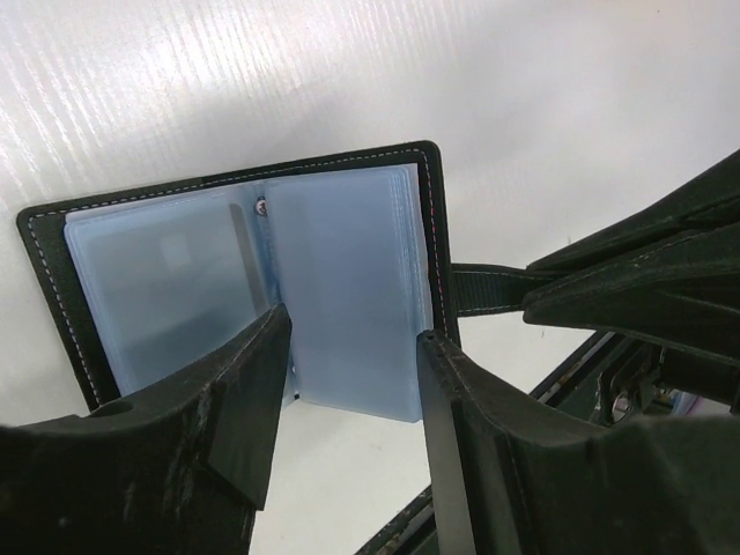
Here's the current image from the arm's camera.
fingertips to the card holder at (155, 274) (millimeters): 73
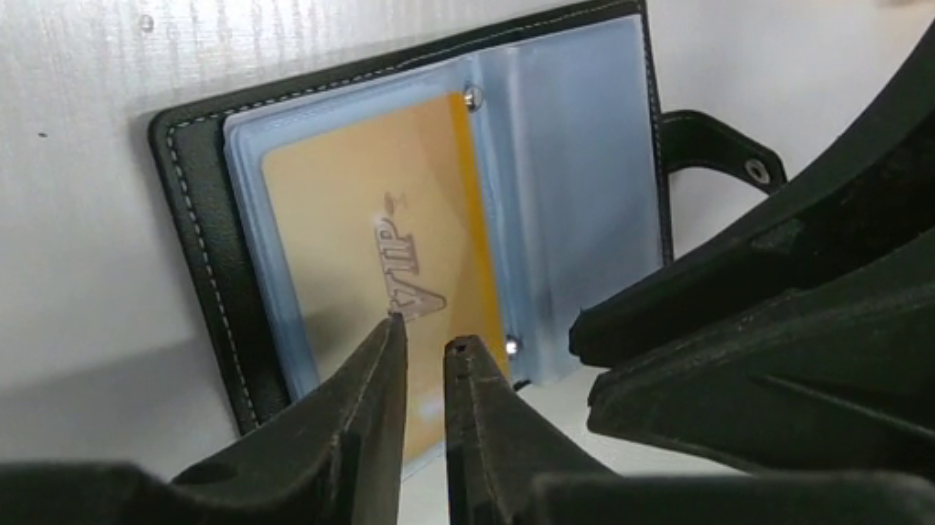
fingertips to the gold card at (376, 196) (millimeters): 36
